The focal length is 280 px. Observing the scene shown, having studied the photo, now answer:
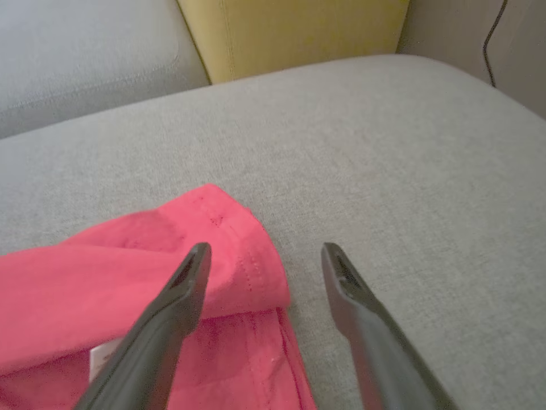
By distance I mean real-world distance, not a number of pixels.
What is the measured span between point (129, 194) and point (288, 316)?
0.477 ft

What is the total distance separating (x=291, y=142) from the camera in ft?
0.767

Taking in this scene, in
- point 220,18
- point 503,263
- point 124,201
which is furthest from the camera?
point 220,18

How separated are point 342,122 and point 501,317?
178mm

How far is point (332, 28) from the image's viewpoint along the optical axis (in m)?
0.415

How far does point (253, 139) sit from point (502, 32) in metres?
0.326

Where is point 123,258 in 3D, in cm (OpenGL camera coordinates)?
(-8.2, -2.9, -15.0)

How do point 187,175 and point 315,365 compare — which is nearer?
point 315,365

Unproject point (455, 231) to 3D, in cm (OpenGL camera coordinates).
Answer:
(11.1, -1.6, -17.3)

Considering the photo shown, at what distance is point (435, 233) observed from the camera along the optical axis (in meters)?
0.172

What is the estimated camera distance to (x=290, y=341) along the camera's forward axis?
0.131 metres

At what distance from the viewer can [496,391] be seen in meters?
0.119

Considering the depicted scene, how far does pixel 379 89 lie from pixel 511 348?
0.792 ft

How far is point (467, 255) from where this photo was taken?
0.162 meters

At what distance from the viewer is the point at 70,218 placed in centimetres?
19.1

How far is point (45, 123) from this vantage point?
409mm

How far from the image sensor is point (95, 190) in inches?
8.26

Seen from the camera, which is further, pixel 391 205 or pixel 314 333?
pixel 391 205

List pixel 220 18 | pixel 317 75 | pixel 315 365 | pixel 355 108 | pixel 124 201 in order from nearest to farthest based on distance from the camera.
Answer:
pixel 315 365, pixel 124 201, pixel 355 108, pixel 317 75, pixel 220 18

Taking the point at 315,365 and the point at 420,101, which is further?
the point at 420,101

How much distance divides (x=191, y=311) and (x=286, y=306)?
0.068m

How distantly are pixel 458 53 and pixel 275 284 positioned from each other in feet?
1.368

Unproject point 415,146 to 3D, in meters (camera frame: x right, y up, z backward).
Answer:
(0.110, 0.045, -0.224)
